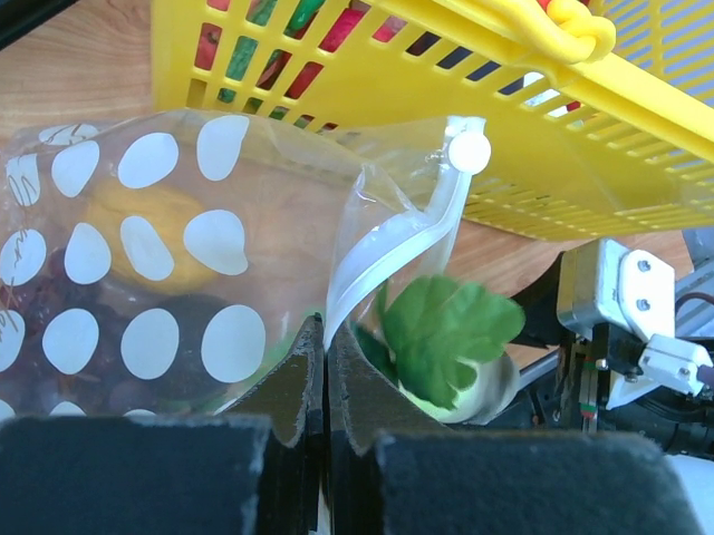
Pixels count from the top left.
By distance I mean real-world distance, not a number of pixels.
As the crow flies, the spot at pixel (27, 337) to the spot at pixel (701, 401) is 0.328 metres.
In the depth comparison of the spot at pixel (701, 401) and the spot at pixel (416, 157), the closer one is the spot at pixel (416, 157).
Comparing how far the spot at pixel (194, 366) and the spot at pixel (500, 437) are from the camera, the farther is the spot at pixel (194, 366).
Of the spot at pixel (528, 124) and the spot at pixel (27, 337), the lower depth value goes to the spot at pixel (27, 337).
